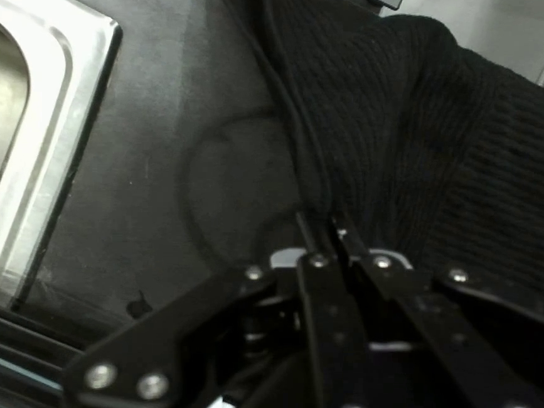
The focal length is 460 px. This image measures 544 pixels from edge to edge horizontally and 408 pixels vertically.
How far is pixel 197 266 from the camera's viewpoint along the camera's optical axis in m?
0.340

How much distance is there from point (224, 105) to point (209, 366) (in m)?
0.243

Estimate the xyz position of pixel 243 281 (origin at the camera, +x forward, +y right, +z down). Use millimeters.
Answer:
(116, -7, 20)

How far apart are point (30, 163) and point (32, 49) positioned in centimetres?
7.7

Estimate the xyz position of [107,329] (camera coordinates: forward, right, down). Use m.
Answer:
(0.340, -0.123, 0.095)

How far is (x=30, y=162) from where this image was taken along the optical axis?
31.1cm

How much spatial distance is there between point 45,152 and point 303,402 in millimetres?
289

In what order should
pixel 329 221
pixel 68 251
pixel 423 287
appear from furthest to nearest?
pixel 68 251 > pixel 329 221 > pixel 423 287

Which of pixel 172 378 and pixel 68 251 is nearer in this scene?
pixel 172 378

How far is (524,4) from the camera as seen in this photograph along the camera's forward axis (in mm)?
1238

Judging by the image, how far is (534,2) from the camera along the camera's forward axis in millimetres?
1240

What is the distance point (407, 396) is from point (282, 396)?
2.2 cm

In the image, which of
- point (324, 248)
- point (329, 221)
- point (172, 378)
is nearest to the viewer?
point (172, 378)

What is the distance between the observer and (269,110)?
32.6 cm

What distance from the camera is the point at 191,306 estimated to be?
0.346ft

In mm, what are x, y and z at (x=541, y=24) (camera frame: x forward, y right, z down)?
(1254, 709, -475)

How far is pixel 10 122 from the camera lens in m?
0.423

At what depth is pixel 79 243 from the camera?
1.076 ft

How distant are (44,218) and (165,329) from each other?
0.865 ft

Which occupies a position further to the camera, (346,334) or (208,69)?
(208,69)

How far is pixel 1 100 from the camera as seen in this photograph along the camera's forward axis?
1.375 ft

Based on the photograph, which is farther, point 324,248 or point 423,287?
point 324,248

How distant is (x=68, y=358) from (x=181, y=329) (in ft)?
0.775
